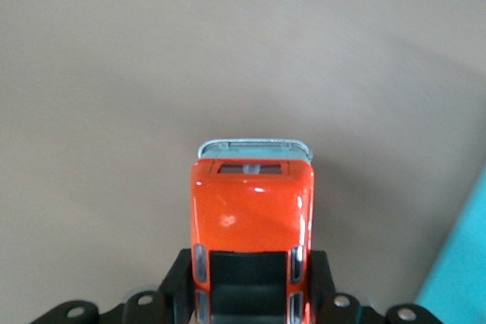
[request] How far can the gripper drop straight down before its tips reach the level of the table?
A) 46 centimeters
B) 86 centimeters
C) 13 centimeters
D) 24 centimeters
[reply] C
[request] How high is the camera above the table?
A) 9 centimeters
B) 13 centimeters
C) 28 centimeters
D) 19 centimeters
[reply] C
